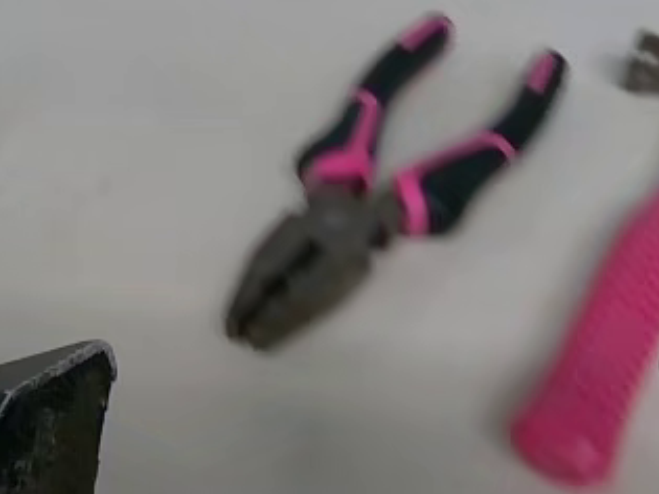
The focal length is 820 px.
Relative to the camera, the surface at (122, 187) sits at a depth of 0.24 m.
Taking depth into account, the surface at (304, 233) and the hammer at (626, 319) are 0.08 m apart.
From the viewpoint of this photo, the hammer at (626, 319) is 0.20 m away.
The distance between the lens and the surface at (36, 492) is 0.07 m.
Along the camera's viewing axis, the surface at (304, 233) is 0.22 m out.
